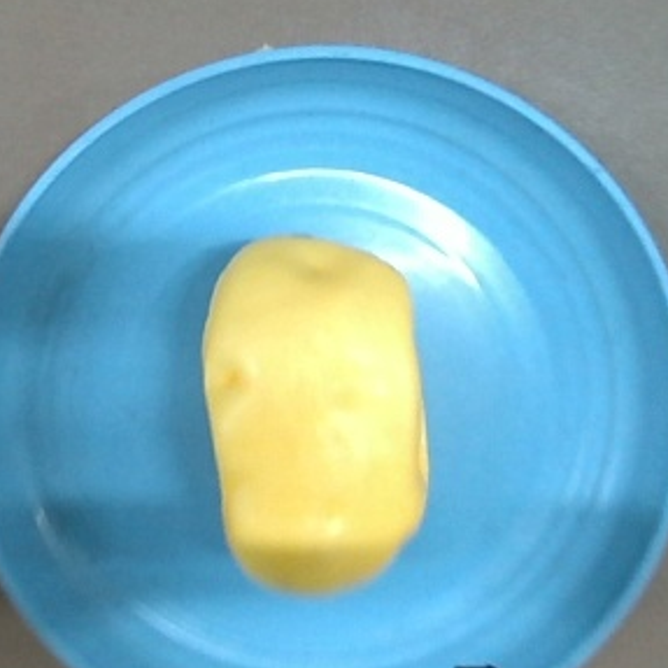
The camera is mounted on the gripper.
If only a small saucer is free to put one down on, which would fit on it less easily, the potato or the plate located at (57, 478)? the plate
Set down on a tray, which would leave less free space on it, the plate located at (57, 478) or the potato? the plate
